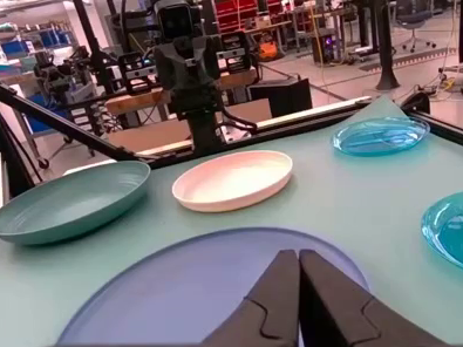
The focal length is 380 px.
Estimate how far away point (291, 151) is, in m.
0.669
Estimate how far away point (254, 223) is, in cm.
47.5
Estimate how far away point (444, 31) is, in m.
4.831
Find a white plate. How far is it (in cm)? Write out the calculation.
Position in the image: (231, 182)
Endpoints: (174, 196), (291, 167)
Size in the image = √((291 - 174)² + (196 - 167)²) = 121 px
Actual size ≈ 18.1 cm
Depth = focal length · actual size / size in the image = 380 · 18.1 / 121 = 56.8 cm
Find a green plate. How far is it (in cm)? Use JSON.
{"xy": [75, 203], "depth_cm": 65.9}
